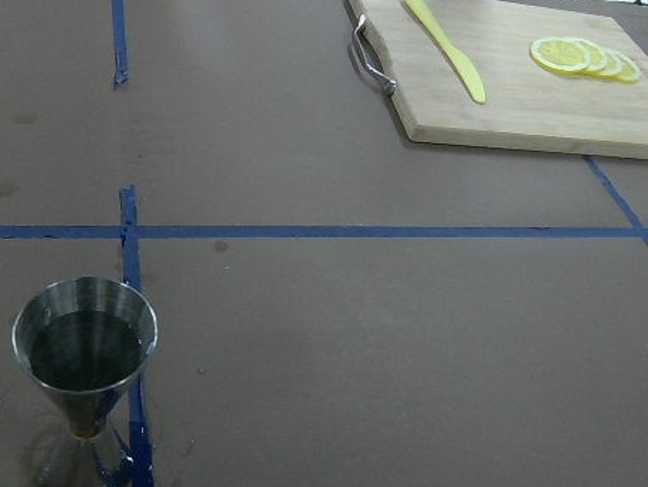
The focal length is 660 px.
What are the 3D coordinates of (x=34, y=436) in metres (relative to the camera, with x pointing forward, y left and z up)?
(0.308, 0.138, -0.092)

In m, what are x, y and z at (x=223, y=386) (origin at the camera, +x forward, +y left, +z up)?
(0.352, 0.054, -0.077)

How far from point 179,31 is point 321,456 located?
395 millimetres

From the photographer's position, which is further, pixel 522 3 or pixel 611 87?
pixel 522 3

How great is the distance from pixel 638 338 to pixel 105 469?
357 millimetres

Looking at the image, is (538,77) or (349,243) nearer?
(349,243)

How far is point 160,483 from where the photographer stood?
31.0 centimetres

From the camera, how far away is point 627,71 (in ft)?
2.273

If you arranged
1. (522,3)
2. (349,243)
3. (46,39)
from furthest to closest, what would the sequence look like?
(522,3) > (46,39) > (349,243)

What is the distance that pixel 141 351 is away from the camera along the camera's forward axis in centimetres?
23.7

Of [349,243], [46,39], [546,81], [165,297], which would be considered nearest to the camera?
[165,297]

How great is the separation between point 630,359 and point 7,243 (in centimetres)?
39.9

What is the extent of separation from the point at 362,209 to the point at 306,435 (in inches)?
7.23

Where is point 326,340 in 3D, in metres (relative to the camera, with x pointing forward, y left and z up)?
(0.392, -0.001, -0.057)

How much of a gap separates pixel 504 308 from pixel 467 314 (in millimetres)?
29

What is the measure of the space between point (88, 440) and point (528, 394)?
0.846 ft

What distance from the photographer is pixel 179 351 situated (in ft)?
1.180

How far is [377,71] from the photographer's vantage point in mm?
589

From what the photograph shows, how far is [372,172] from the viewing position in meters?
0.509

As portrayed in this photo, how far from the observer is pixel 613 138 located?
601 mm

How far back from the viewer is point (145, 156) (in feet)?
1.497

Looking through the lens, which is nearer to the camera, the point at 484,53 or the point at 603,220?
the point at 603,220

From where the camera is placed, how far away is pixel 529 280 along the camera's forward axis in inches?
18.64
